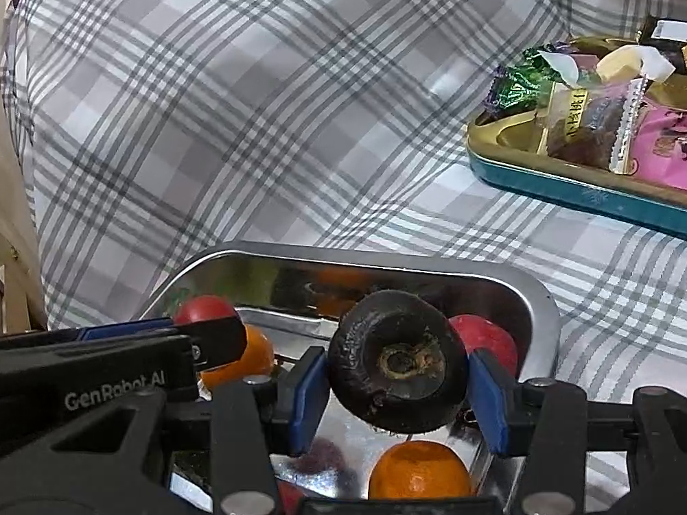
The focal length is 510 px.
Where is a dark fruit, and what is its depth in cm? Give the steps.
Position in the image: (397, 361)
Edge pixels: (338, 327), (461, 401)
Span in pixels = √((461 − 338)² + (401 − 327)²) = 144 px
Real span ≈ 3.9 cm
Depth = focal length × real span ÷ span in pixels = 510 × 3.9 ÷ 144 = 13.8 cm
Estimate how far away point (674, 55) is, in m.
0.353
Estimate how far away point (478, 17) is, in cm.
41.6
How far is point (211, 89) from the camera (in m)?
0.338
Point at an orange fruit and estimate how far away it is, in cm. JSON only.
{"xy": [416, 469], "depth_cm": 16.7}
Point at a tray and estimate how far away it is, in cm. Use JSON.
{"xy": [294, 293], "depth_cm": 30.4}
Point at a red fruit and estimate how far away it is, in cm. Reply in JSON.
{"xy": [478, 333], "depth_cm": 21.0}
